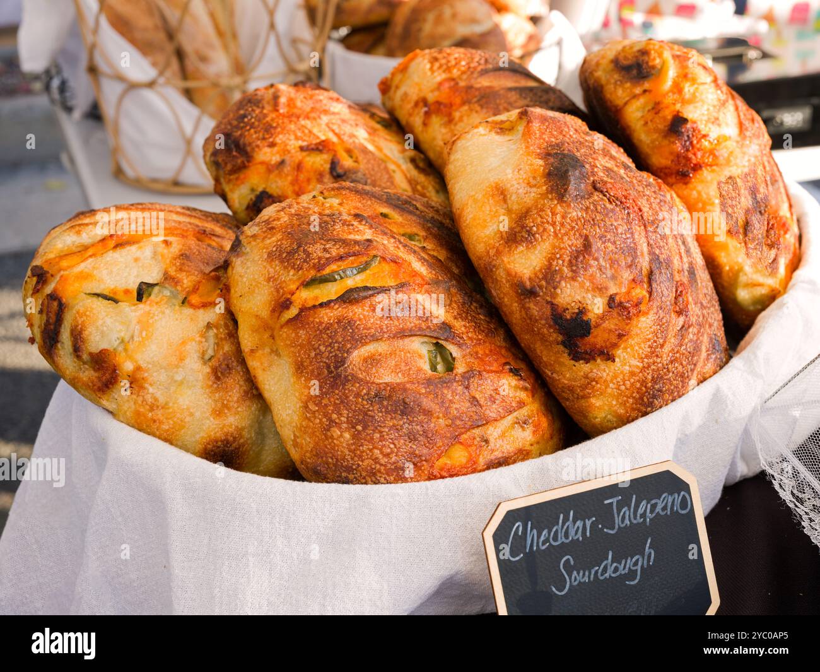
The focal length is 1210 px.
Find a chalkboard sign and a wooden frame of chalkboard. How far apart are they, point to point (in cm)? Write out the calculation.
Chalkboard sign: pixel (605, 547), depth ≈ 58.9 cm
Wooden frame of chalkboard: pixel (585, 488), depth ≈ 58.2 cm
Gap across the image ≈ 3.2 cm
Depth gap = 58.9 - 58.2 = 0.7 cm
Total distance = √(gap across the image² + depth gap²) = √(3.2² + 0.7²) = 3.3 cm
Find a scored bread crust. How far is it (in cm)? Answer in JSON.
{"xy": [376, 346], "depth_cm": 60.6}
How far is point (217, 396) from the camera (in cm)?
65.0
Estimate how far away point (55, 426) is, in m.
0.735
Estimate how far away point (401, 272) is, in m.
0.632
